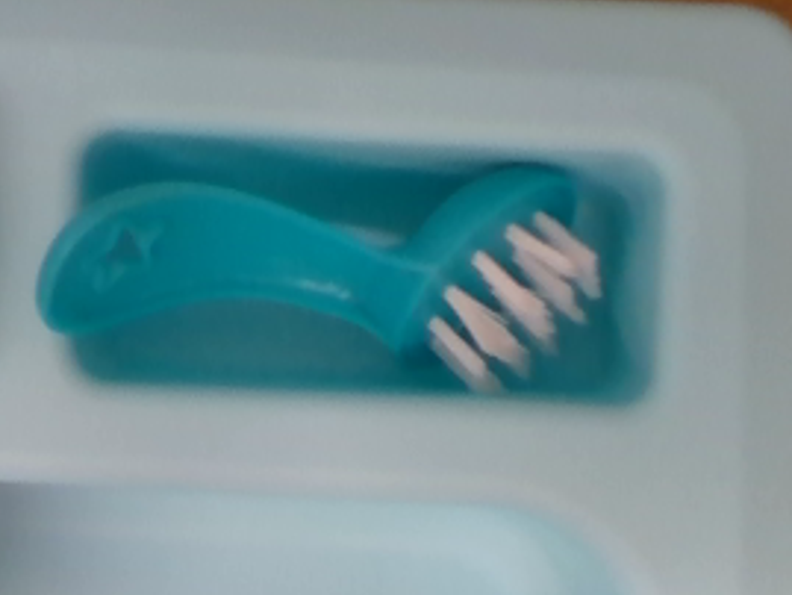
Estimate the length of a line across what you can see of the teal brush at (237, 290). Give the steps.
Actual size ≈ 9.2 cm
Edge pixels: (39, 300), (598, 274)
Apparent size = √((598 - 39)² + (300 - 274)²) = 560 px
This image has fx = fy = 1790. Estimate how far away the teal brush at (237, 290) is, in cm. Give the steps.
Distance = focal length × actual size / apparent size = 1790 × 9.2 / 560 = 29.4 cm
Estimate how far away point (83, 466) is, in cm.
28.1
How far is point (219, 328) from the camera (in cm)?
29.8
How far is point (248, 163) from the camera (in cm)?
29.2
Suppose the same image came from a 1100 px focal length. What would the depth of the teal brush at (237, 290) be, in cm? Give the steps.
Distance = focal length × actual size / apparent size = 1100 × 9.2 / 560 = 18.1 cm
